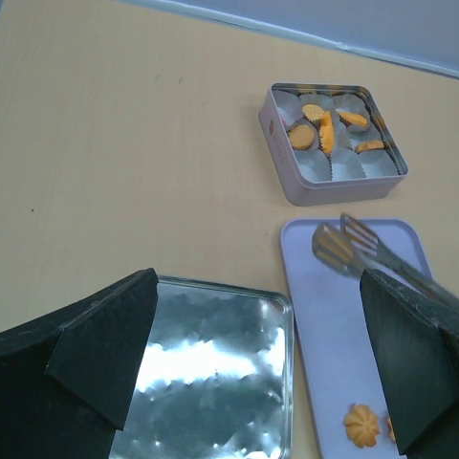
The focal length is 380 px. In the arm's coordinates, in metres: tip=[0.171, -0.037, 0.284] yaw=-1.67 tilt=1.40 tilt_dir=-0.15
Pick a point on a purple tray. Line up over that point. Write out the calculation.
Purple tray: at (341, 370)
Spot straight below the gripper: (189, 376)
Offset right in the image ≈ 0.174 m
Offset up in the image ≈ 0.014 m
Image right, in the arm's axes = (cos(yaw), sin(yaw)) = (cos(-1.67), sin(-1.67)) = (-0.099, -0.995)
Image up, in the arm's axes = (-sin(yaw), cos(yaw)) = (0.995, -0.099)
Move = offset right × image right + offset up × image up = 0.174 × (-0.099, -0.995) + 0.014 × (0.995, -0.099) = (-0.003, -0.175) m
Target = tip + move = (0.171, -0.037) + (-0.003, -0.175) = (0.168, -0.212) m
Length of the move = √((-0.003)² + (-0.175)²) = 0.175 m
Lined up to begin with (within 0.02 m)? 0.175 ≥ 0.02, so no
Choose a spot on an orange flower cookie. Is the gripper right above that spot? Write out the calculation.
Orange flower cookie: at (360, 423)
Spot straight below the gripper: (189, 376)
Offset right in the image ≈ 0.187 m
Offset up in the image ≈ -0.042 m
Image right, in the arm's axes = (cos(yaw), sin(yaw)) = (cos(-1.67), sin(-1.67)) = (-0.099, -0.995)
Image up, in the arm's axes = (-sin(yaw), cos(yaw)) = (0.995, -0.099)
Move = offset right × image right + offset up × image up = 0.187 × (-0.099, -0.995) + (-0.042) × (0.995, -0.099) = (-0.060, -0.182) m
Target = tip + move = (0.171, -0.037) + (-0.060, -0.182) = (0.111, -0.219) m
Length of the move = √((-0.060)² + (-0.182)²) = 0.192 m
Lined up (within 0.02 m)? 0.192 ≥ 0.02, so no
